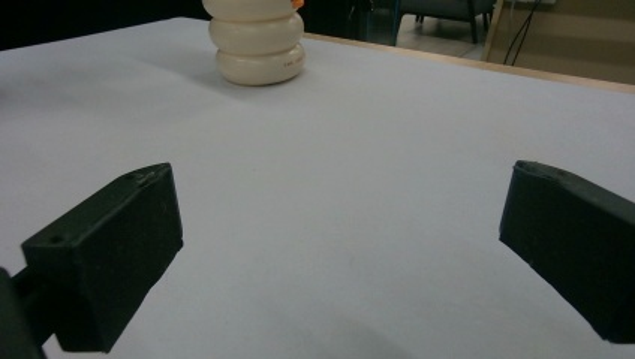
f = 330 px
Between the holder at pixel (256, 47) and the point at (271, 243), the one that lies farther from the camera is the holder at pixel (256, 47).
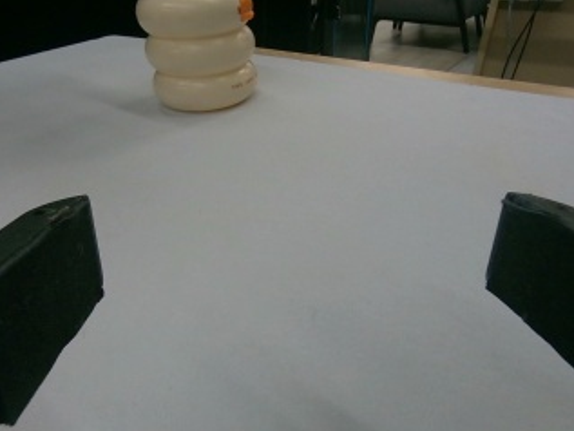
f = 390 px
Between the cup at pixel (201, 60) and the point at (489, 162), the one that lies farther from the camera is the cup at pixel (201, 60).
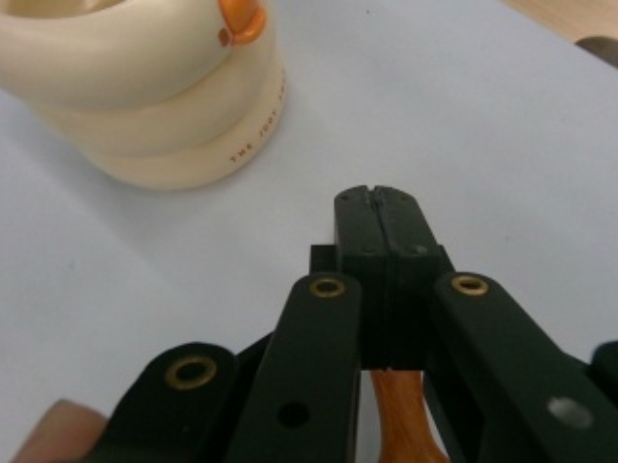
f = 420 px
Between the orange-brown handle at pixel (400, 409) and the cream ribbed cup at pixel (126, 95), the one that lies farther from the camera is the orange-brown handle.
